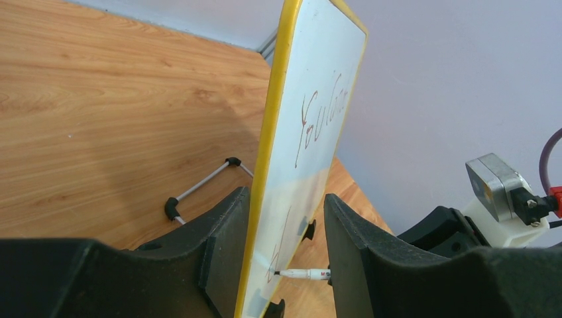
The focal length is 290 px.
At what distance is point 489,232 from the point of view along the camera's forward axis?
0.742 ft

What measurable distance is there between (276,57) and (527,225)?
0.22 meters

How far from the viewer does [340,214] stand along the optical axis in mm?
107

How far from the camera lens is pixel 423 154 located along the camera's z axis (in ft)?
2.44

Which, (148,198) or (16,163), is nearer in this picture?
(16,163)

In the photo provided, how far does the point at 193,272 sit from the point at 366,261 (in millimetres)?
40

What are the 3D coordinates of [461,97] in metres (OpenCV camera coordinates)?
(0.422, -0.155, 0.683)

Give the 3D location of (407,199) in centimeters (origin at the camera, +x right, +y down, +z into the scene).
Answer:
(33.5, 10.2, 78.4)

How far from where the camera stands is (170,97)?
1.319ft

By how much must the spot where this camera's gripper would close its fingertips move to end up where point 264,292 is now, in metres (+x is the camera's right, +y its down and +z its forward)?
(-0.017, 0.085, 0.077)

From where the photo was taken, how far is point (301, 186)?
0.25 meters

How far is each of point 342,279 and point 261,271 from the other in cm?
11.5

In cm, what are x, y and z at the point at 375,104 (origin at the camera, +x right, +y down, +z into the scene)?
(24.0, -15.5, 76.7)

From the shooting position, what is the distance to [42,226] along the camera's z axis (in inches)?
8.20

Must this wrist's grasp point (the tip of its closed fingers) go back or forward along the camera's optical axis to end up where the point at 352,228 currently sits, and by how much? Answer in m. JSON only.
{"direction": "back", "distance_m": 0.056}

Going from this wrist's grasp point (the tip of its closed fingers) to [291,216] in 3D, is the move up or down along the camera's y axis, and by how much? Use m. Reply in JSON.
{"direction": "down", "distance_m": 0.028}

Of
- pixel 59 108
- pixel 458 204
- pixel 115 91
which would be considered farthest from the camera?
pixel 458 204

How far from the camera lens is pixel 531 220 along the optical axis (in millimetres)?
200

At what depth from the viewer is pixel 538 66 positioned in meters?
0.61

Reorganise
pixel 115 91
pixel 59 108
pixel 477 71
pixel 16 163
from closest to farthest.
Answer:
pixel 16 163, pixel 59 108, pixel 115 91, pixel 477 71

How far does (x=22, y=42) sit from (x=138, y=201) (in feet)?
0.64

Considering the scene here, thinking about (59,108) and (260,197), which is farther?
(59,108)

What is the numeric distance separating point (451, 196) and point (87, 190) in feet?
2.56

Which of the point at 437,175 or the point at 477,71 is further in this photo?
the point at 437,175

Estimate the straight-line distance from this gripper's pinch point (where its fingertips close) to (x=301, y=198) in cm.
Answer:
11.7

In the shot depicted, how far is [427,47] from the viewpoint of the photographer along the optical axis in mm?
689

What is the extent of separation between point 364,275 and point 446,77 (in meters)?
0.76
